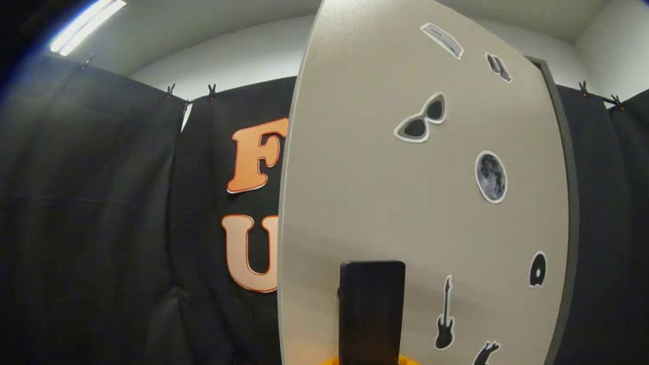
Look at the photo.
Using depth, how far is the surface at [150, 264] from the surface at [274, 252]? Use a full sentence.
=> As the crow flies, the surface at [150, 264] to the surface at [274, 252] is 513 millimeters.
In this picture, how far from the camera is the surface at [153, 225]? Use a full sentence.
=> Along the camera's viewing axis, the surface at [153, 225] is 924 millimeters out.
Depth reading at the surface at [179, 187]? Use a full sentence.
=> The surface at [179, 187] appears at a camera distance of 1025 millimeters.
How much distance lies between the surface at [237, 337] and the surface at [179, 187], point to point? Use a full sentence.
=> A string stretched from the surface at [237, 337] to the surface at [179, 187] would measure 698 millimeters.
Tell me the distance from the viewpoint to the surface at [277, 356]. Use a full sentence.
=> The z-distance from the camera to the surface at [277, 356] is 765 millimeters.
